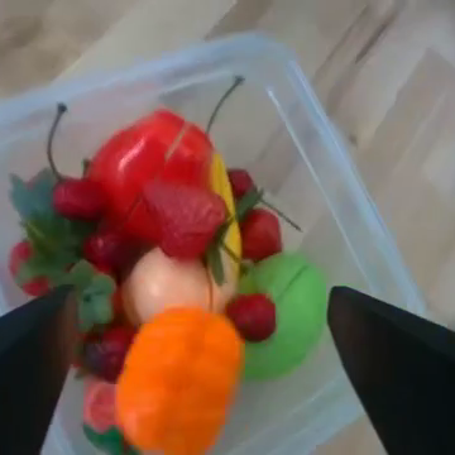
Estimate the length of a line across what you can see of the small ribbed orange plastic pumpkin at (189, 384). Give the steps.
True span ≈ 4.1 cm
Edges: (126, 362), (232, 400)
Span in the image = √((232 - 126)² + (400 - 362)²) = 113 px
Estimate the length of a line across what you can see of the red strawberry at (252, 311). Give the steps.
True span ≈ 2.1 cm
Edges: (242, 296), (268, 336)
Span in the image = √((268 - 242)² + (336 - 296)²) = 48 px
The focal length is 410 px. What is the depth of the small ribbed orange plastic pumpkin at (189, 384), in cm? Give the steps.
Depth = focal length · true span / span in the image = 410 · 4.1 / 113 = 14.9 cm
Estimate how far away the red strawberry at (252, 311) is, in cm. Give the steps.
Depth = focal length · true span / span in the image = 410 · 2.1 / 48 = 17.9 cm
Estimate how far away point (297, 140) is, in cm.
26.8
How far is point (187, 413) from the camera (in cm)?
14.3
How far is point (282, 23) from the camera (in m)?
0.288
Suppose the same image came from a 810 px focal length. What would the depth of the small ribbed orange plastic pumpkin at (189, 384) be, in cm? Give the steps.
Depth = focal length · true span / span in the image = 810 · 4.1 / 113 = 29.4 cm
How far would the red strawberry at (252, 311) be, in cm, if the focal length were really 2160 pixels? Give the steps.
Depth = focal length · true span / span in the image = 2160 · 2.1 / 48 = 94.5 cm
